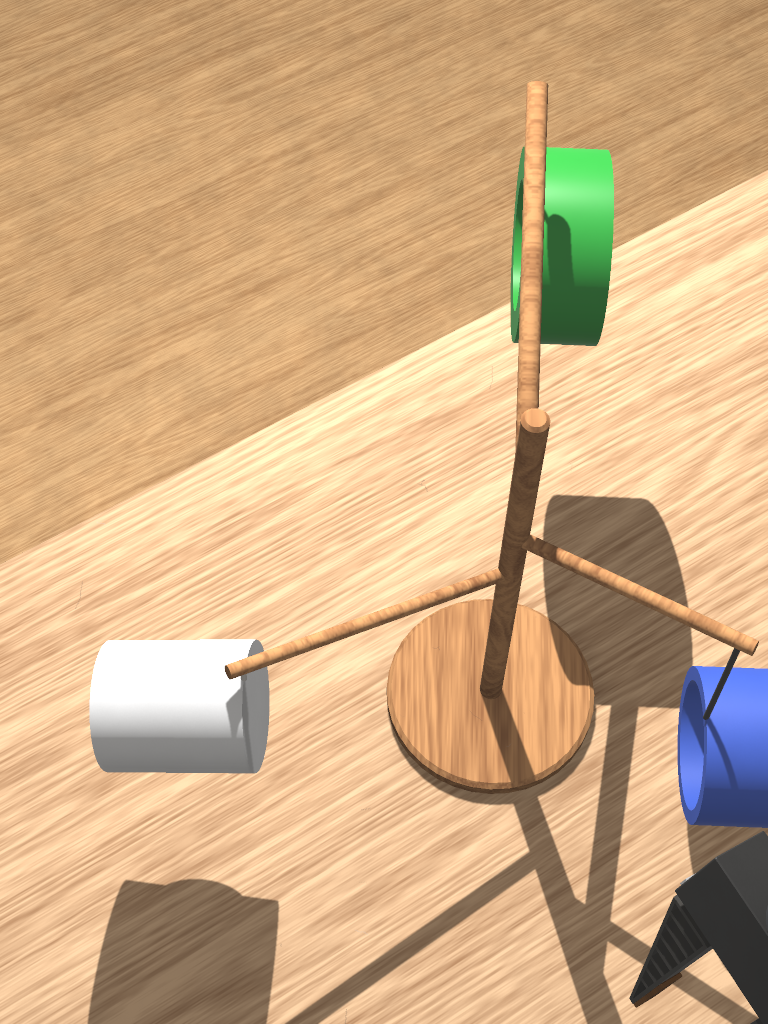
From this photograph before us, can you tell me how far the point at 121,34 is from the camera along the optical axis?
239.0 centimetres

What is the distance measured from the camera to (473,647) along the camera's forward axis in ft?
3.445

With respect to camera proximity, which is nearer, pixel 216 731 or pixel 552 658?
pixel 216 731

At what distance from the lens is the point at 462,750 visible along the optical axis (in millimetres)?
1013

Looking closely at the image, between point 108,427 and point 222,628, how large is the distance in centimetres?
100.7

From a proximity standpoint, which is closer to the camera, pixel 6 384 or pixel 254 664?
pixel 254 664

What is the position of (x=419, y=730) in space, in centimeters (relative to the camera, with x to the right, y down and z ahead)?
(2.3, 13.9, 102.0)

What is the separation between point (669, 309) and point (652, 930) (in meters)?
0.476

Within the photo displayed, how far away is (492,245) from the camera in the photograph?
2190 mm

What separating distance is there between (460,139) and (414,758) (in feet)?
4.756

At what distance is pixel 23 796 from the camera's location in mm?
1009

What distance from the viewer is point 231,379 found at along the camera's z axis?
2.071 meters

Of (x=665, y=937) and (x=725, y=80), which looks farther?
(x=725, y=80)

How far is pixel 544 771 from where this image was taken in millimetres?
1007

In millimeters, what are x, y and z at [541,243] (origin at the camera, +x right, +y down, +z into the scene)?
(81, -138, 823)

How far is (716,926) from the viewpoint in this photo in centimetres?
72.2

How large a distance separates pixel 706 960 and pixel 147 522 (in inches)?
18.42
